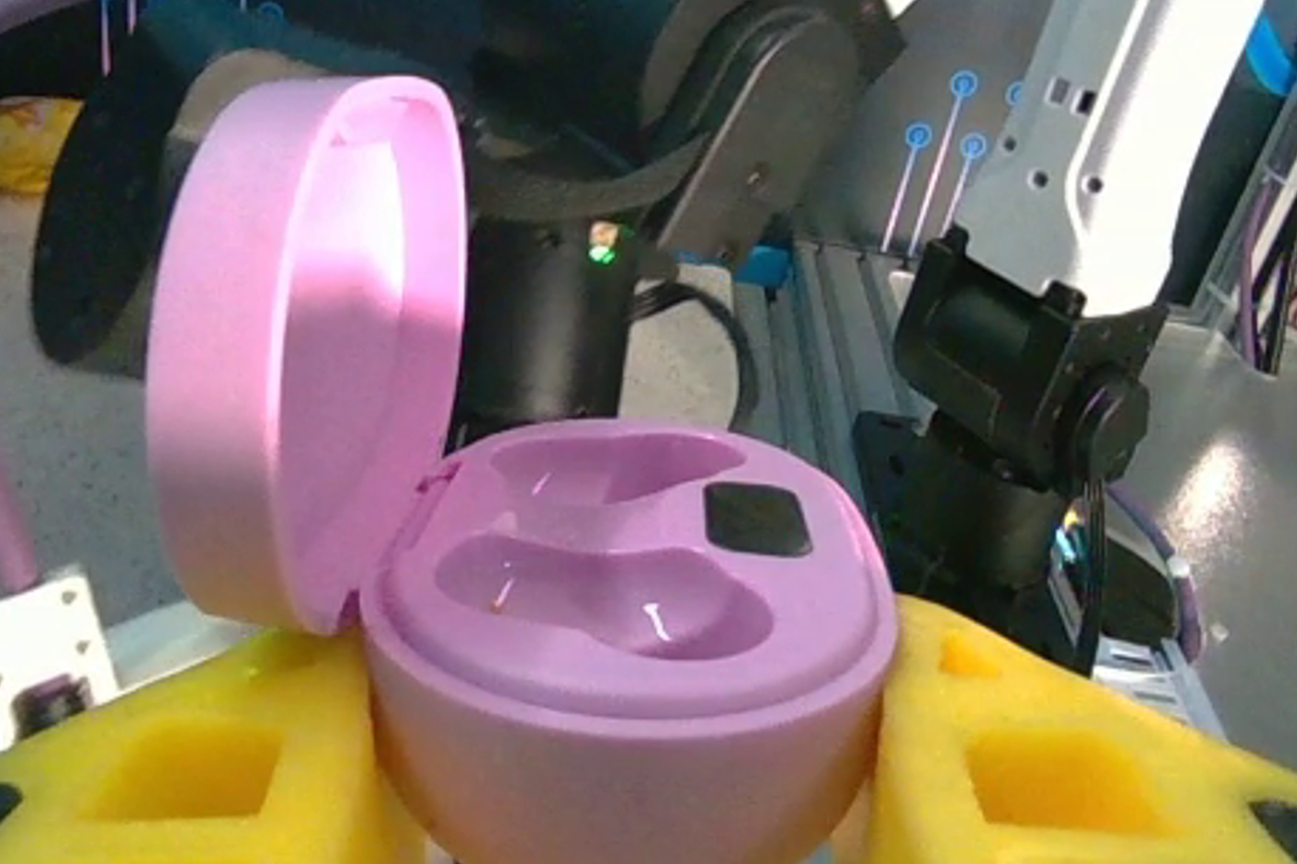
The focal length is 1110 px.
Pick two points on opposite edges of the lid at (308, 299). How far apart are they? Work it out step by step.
Actual size: about 3.8 cm
Opposite edges: (279, 624), (328, 79)
Size in the image = sqrt((328 - 279)^2 + (624 - 79)^2) = 547 px
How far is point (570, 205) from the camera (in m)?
0.21
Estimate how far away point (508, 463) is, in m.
0.10
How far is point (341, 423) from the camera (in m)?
0.09
